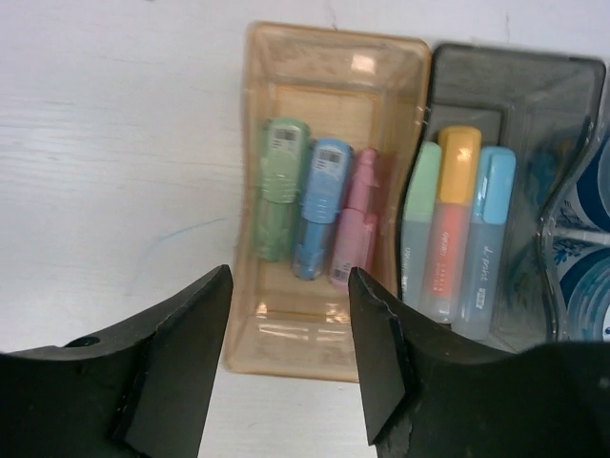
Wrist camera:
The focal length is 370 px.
Grasp planning: width of the green marker at (287, 137)?
Answer:
0.022 metres
Compute the depth of the green marker at (287, 137) in camera coordinates.
Answer:
0.215 metres
How long is the green marker at (287, 137) please?
Answer:
0.084 metres
Find the distance between the pink marker at (355, 245) and the camera.
Answer:
0.215 metres
How far would I have to move to get from the green marker at (287, 137) to the pink marker at (355, 245) in a straight line?
Answer:
0.073 metres
